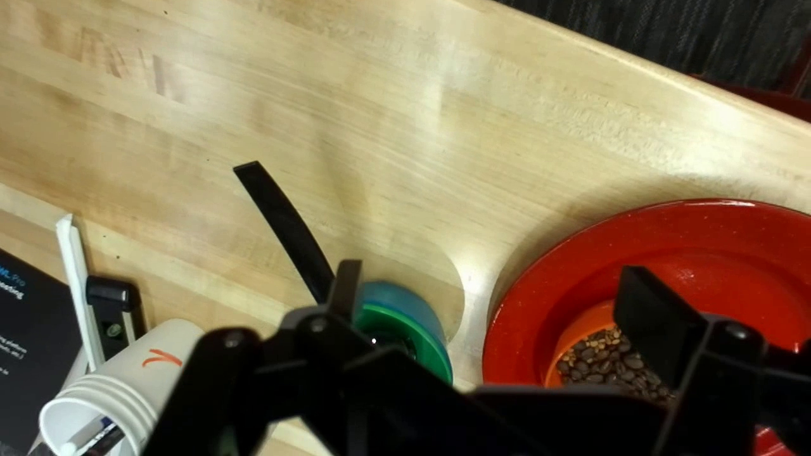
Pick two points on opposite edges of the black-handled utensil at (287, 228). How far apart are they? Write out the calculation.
Actual size ≈ 1.8 cm
Edge pixels: (276, 236), (303, 219)
Size in the image = √((303 − 276)² + (236 − 219)²) = 32 px
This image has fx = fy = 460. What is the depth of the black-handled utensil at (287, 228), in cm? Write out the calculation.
Distance = focal length × actual size ÷ size in the image = 460 × 1.8 ÷ 32 = 25.9 cm
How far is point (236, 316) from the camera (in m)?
0.406
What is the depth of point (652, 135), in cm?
27.9
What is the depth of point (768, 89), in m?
1.125
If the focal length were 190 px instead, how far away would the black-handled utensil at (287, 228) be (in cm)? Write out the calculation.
Distance = focal length × actual size ÷ size in the image = 190 × 1.8 ÷ 32 = 10.7 cm
